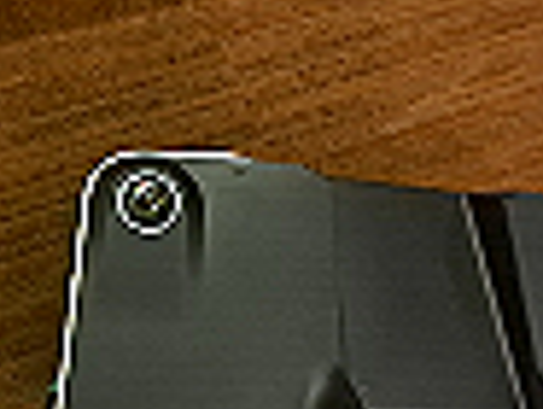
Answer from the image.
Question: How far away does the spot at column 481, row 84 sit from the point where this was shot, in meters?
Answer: 0.958

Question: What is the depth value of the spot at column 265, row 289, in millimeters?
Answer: 424

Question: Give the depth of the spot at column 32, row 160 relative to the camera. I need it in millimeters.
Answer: 695

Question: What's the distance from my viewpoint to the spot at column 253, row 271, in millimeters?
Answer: 430

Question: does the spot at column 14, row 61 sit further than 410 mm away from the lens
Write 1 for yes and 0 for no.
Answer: 1

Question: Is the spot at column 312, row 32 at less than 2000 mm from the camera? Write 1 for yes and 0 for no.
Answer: 1

